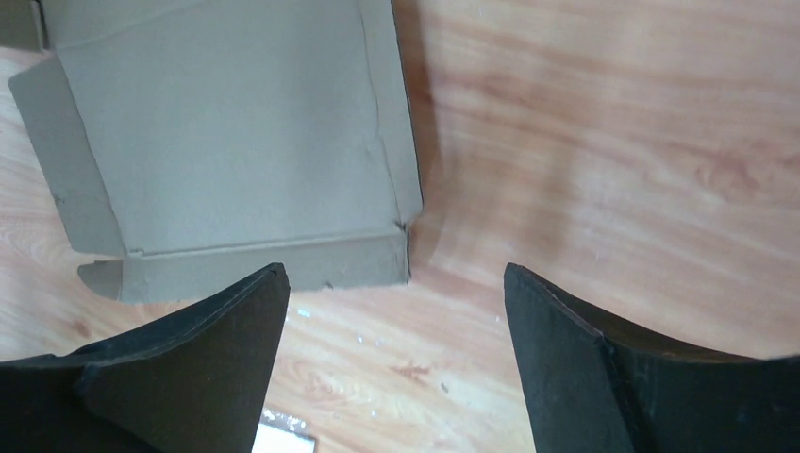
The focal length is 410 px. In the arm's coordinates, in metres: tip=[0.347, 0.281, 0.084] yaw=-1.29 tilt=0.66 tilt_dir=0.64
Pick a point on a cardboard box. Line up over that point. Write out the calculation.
Cardboard box: pixel (215, 109)
Spot straight below the gripper: (420, 225)
Error right in the picture ≈ -0.115 m
Error up in the picture ≈ 0.060 m
Picture right, in the arm's axes = (cos(yaw), sin(yaw)) = (cos(-1.29), sin(-1.29)) = (0.277, -0.961)
Picture up, in the arm's axes = (-sin(yaw), cos(yaw)) = (0.961, 0.277)
Move = error right × picture right + error up × picture up = -0.115 × (0.277, -0.961) + 0.060 × (0.961, 0.277) = (0.026, 0.127) m
Target = tip + move = (0.347, 0.281) + (0.026, 0.127) = (0.373, 0.408) m
Length of the move = √(0.026² + 0.127²) = 0.130 m
Lined up before moving (within 0.02 m)? 0.130 ≥ 0.02, so no
